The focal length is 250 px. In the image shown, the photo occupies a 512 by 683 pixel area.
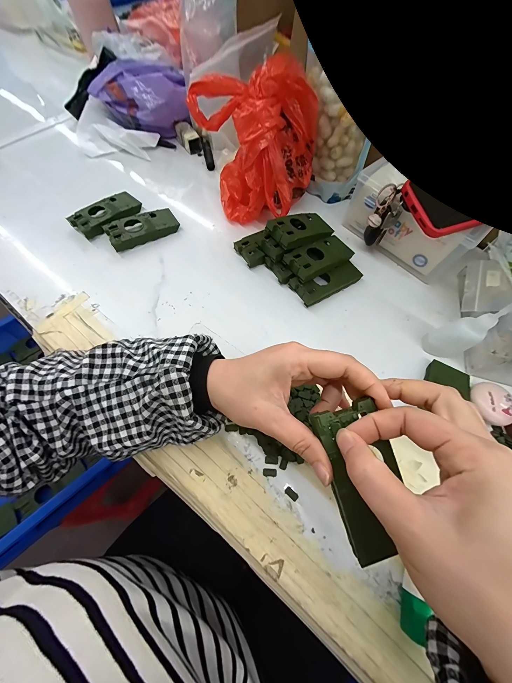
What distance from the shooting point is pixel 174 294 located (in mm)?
349

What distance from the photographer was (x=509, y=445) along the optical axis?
27.8 centimetres

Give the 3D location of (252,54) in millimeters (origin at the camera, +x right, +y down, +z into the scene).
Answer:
(-5, -411, 352)

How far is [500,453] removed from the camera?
0.115 meters

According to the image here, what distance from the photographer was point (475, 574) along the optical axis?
9.8 centimetres

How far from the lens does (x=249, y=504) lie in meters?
0.248

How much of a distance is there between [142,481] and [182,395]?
762 mm

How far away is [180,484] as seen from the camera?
0.829 ft

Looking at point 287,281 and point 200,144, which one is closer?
point 287,281

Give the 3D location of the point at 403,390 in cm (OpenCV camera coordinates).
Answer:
(10.2, 3.4, 17.0)

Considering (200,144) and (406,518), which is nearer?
(406,518)

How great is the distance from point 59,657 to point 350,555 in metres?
0.225

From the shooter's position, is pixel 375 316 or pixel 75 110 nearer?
pixel 375 316

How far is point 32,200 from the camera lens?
460mm

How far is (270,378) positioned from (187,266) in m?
0.266

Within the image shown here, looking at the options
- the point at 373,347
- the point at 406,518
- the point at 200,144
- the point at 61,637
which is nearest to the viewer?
the point at 406,518

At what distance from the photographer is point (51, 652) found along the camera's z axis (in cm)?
14.2

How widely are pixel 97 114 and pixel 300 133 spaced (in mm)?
429

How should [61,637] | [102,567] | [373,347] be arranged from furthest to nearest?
[373,347], [102,567], [61,637]

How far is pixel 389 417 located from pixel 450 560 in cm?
6.6

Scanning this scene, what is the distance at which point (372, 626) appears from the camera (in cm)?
21.4

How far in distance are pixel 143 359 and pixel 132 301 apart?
0.152 metres

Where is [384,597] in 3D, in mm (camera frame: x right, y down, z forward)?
(116, 231, 222)
